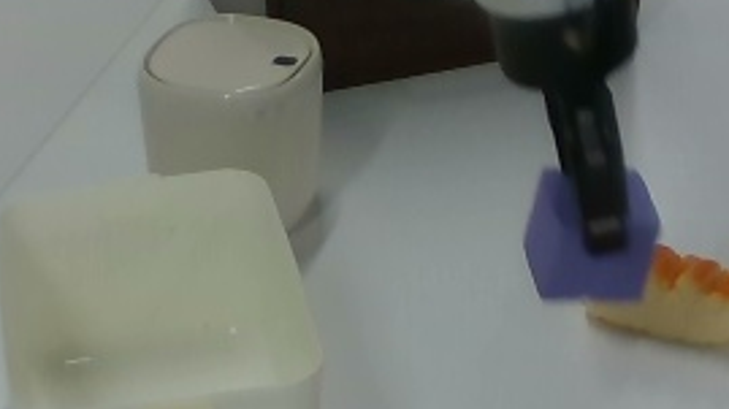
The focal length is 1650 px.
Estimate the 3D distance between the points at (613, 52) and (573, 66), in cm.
2.3
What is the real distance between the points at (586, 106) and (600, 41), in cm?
3.9
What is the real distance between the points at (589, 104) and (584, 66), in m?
0.03
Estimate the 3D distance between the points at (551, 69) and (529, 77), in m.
0.01
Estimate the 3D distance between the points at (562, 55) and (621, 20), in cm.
3.6
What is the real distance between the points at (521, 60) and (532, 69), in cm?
0.7
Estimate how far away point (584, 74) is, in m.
0.88
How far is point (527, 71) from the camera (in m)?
0.89
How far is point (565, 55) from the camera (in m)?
0.87
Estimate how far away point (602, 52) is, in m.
0.87
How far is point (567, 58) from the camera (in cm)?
86.9
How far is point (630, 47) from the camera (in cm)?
88.1
